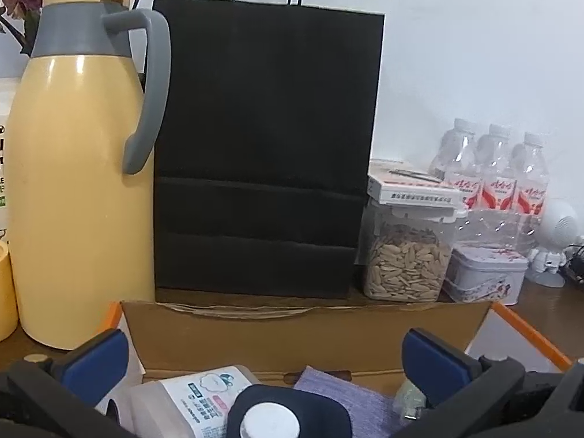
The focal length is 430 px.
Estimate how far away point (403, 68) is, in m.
0.541
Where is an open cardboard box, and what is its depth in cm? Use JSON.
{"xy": [304, 331], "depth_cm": 33.1}
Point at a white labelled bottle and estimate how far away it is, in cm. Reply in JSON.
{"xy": [191, 403], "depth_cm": 24.4}
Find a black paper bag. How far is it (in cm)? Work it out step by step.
Location: (263, 141)
Edge pixels: (249, 294), (269, 2)
Apparent span = √((269 − 249)² + (294 − 2)²) = 293 px
Real span ≈ 32.8 cm
Distance = focal length × real span ÷ apparent span = 430 × 32.8 ÷ 293 = 48.1 cm
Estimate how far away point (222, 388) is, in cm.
26.2
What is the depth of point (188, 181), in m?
0.462
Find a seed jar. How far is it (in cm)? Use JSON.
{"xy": [407, 256], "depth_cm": 48.1}
